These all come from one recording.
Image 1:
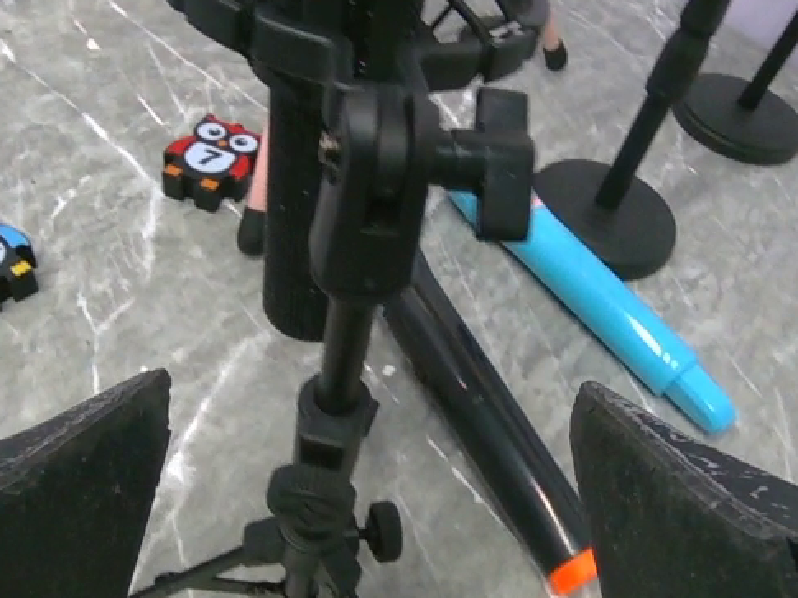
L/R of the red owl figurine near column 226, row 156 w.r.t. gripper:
left
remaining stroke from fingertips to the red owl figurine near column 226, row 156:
28.0 cm
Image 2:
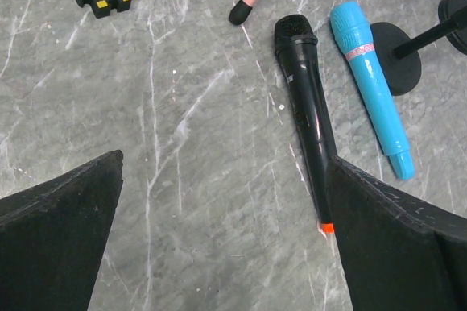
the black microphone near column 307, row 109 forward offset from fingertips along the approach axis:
16.6 cm
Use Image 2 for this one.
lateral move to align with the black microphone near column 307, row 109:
right 8.1 cm
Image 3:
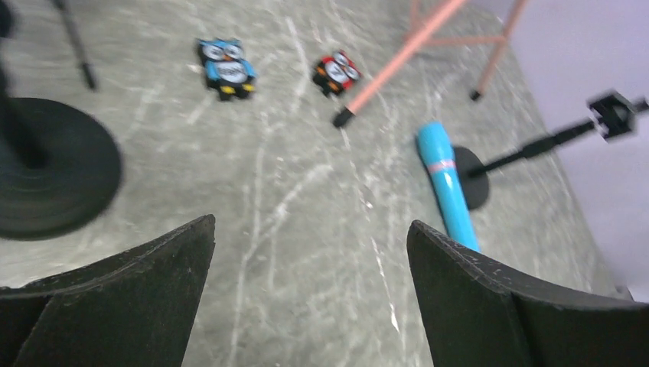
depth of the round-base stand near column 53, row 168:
25.3 cm
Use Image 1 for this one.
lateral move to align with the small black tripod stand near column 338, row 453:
left 0.9 cm
